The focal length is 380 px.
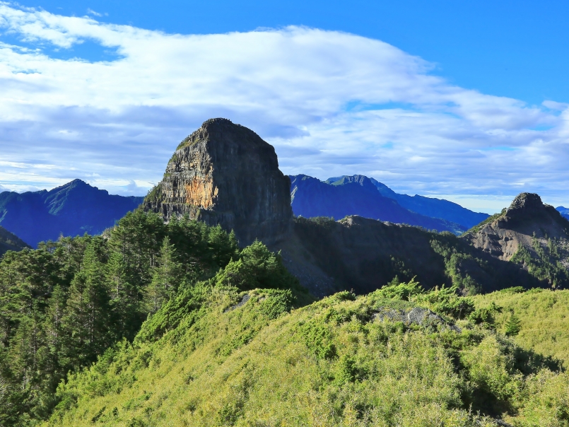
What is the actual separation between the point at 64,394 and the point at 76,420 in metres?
6.17

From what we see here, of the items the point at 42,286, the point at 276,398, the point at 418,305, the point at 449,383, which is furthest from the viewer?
the point at 42,286

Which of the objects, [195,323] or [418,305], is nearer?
[418,305]

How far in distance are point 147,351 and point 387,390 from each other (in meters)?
23.6

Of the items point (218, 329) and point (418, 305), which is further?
point (218, 329)

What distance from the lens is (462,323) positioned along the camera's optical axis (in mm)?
16117

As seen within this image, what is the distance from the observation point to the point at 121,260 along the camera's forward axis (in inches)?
1768

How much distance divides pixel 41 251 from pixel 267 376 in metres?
49.7

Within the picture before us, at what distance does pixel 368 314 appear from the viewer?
1793 cm

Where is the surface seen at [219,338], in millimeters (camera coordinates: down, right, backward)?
(8506, -4386, -25868)

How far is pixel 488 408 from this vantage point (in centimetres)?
1183

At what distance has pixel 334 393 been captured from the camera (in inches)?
505

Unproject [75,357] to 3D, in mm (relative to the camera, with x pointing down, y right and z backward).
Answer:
(13544, -19503, -36309)

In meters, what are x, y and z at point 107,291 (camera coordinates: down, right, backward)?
(8.51, -19.14, -41.72)

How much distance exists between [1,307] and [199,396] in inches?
1847

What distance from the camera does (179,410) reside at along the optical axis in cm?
1687

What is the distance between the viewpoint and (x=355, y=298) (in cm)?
2550

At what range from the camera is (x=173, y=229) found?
53.8m

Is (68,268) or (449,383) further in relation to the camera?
(68,268)

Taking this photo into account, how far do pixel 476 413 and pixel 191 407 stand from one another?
1150 centimetres

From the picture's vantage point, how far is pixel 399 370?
42.9ft

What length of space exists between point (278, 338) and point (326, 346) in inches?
161

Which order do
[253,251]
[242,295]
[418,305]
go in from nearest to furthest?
[418,305] → [242,295] → [253,251]
